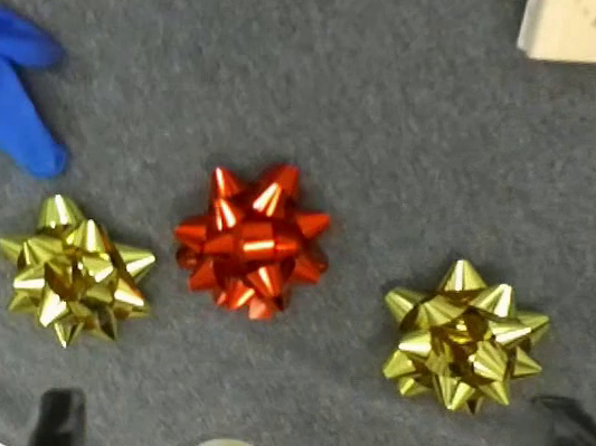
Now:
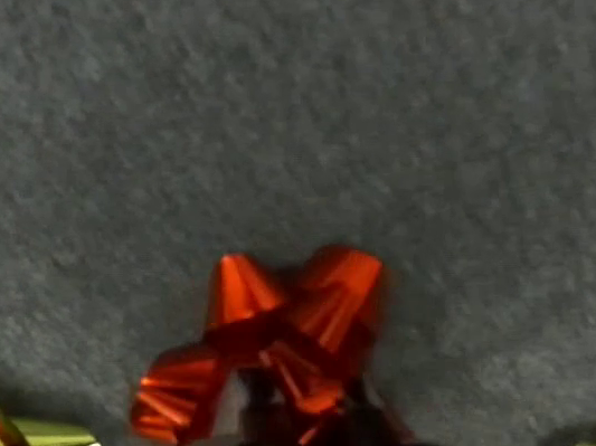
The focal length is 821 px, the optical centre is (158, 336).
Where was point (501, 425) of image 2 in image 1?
[361, 274]
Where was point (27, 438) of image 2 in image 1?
[118, 250]
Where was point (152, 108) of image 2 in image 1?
[201, 90]
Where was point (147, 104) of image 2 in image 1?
[199, 87]
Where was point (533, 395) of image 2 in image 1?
[377, 258]
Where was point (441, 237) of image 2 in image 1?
[332, 168]
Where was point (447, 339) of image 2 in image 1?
[334, 223]
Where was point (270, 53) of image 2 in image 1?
[257, 70]
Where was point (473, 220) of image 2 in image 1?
[347, 161]
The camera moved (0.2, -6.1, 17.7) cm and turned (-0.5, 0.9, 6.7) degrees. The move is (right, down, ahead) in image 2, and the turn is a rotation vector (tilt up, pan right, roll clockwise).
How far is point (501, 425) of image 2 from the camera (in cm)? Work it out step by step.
In image 1: (361, 274)
Lens distortion: small
Corrected for the turn = (361, 274) rotated by (0.5, -0.9, -6.7) degrees = (339, 245)
Parallax in y = 245 - 425 = -180 px
Pixels from centre = 245 - 336 = -91 px
Depth = (focal length × move down - pixels from centre × move ahead) / parallax = (821 × (-6.1) - (-91) × 17.7) / (-180) = (-5008.1 - (-1610.7)) / (-180) = -3397.4 / (-180) = 18.9 cm
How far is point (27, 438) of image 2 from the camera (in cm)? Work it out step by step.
In image 1: (118, 250)
Lens distortion: small
Corrected for the turn = (118, 250) rotated by (0.5, -0.9, -6.7) degrees = (95, 249)
Parallax in y = 249 - 438 = -189 px
Pixels from centre = 249 - 336 = -87 px
Depth = (focal length × move down - pixels from centre × move ahead) / parallax = (821 × (-6.1) - (-87) × 17.7) / (-189) = (-5008.1 - (-1539.9)) / (-189) = -3468.2 / (-189) = 18.4 cm
